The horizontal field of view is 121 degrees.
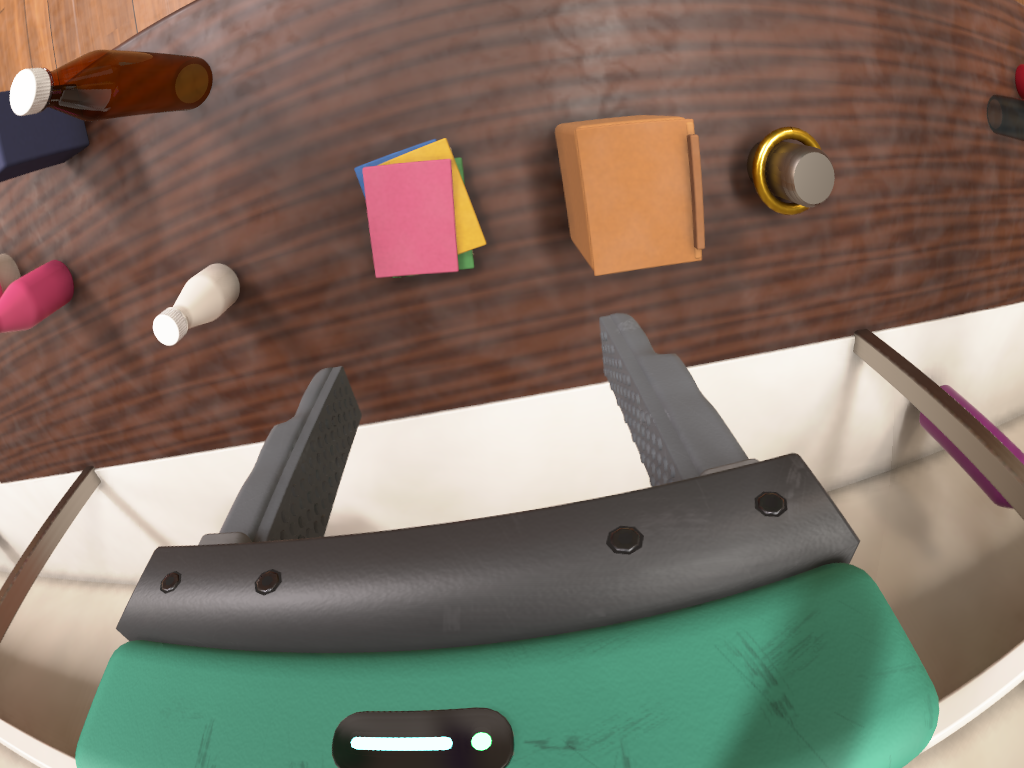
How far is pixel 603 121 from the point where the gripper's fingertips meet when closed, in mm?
321

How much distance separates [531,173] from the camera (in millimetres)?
470

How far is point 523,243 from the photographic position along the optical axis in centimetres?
51.0

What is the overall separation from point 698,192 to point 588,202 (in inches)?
3.68

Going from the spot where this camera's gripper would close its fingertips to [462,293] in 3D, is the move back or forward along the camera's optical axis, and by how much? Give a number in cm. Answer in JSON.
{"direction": "forward", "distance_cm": 38.3}

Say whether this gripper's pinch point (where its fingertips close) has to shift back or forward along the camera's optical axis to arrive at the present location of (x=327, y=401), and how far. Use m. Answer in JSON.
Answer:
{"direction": "back", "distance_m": 0.020}

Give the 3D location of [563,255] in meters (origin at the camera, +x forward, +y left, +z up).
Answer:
(0.519, -0.056, 0.141)

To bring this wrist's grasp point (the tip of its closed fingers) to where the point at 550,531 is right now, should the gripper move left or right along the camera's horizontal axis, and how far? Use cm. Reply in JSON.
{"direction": "right", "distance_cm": 1.7}

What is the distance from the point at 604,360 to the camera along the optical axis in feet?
0.482

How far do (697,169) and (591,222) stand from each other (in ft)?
0.329

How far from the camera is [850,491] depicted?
73.9 cm

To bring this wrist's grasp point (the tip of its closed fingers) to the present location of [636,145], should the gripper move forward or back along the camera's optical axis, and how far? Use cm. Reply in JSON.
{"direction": "forward", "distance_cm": 19.5}

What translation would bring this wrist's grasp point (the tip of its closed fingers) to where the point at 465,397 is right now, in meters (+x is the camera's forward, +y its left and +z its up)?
(0.454, 0.046, -0.022)

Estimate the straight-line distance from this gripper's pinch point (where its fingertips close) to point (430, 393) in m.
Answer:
0.457

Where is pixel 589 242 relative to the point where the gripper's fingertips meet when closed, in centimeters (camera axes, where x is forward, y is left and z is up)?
(24.6, -7.8, 11.5)

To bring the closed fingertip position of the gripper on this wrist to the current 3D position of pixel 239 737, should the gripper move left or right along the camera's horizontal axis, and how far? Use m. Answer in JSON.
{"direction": "left", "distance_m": 0.019}

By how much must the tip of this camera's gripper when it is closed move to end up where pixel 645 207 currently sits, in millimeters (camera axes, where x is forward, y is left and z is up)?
(222, -122, 141)

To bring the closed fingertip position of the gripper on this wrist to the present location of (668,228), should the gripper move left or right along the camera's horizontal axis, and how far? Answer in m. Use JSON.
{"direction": "right", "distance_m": 0.145}

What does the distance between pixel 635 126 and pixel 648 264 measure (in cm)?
11.9

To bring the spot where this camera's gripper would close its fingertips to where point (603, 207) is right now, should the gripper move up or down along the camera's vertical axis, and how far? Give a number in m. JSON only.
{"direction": "up", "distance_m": 0.138}
